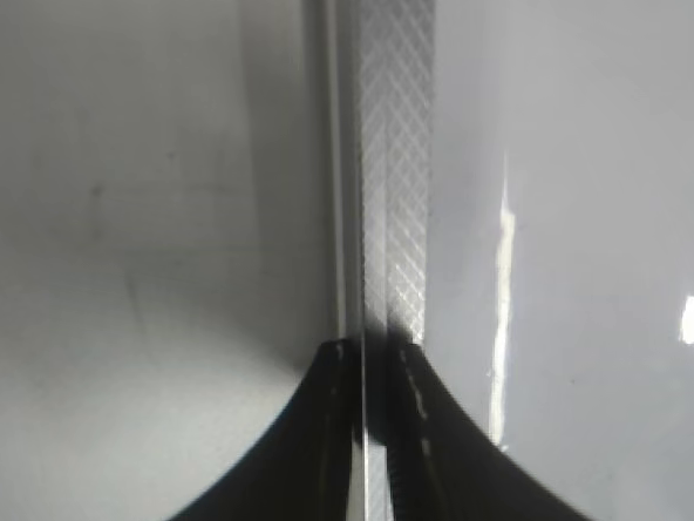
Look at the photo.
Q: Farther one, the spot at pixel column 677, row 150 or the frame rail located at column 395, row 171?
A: The spot at pixel column 677, row 150
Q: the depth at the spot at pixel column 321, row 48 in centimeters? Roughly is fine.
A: Roughly 11 cm
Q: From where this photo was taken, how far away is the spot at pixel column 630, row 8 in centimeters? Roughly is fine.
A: Roughly 12 cm
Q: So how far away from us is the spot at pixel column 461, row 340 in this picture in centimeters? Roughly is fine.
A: Roughly 14 cm
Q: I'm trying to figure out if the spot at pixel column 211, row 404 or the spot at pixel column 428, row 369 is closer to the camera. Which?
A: The spot at pixel column 428, row 369
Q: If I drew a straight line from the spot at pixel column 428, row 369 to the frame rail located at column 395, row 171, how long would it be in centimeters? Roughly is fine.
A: Roughly 4 cm
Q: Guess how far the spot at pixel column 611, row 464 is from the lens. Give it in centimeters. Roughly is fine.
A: Roughly 16 cm
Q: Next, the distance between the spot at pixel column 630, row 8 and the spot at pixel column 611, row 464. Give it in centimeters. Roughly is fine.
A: Roughly 12 cm
